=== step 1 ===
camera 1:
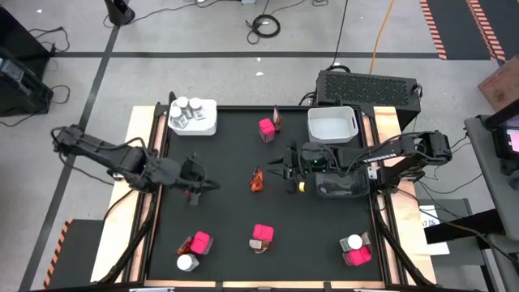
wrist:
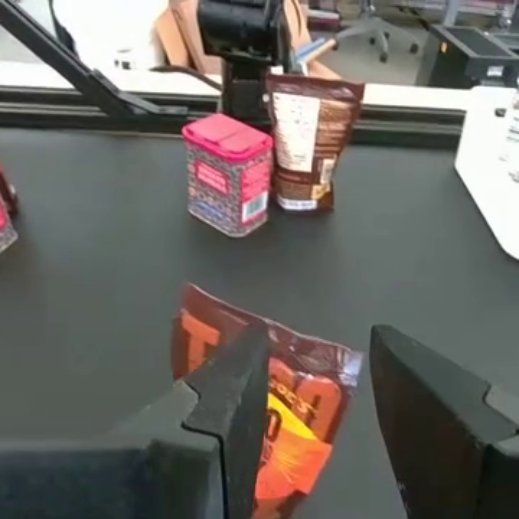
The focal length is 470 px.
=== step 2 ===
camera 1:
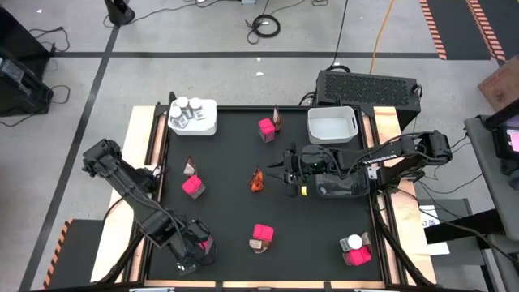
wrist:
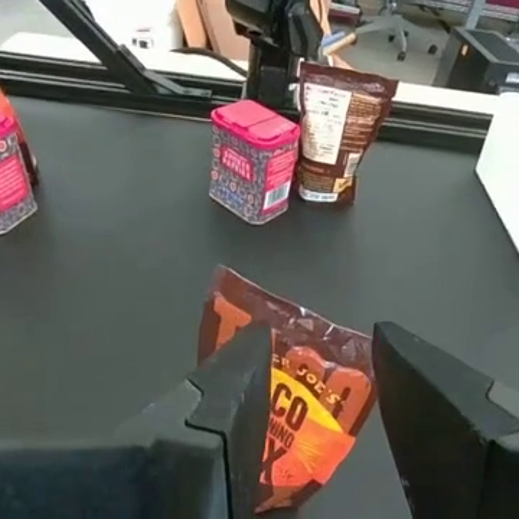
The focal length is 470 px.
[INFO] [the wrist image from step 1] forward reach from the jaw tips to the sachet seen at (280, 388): 5.8 centimeters
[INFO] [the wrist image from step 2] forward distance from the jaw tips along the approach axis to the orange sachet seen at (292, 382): 6.4 centimeters
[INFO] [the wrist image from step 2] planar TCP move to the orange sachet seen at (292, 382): 0.6 centimeters left; 5.7 centimeters down
